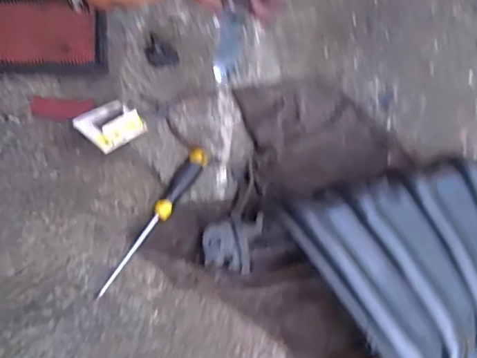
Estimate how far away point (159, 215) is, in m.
0.696
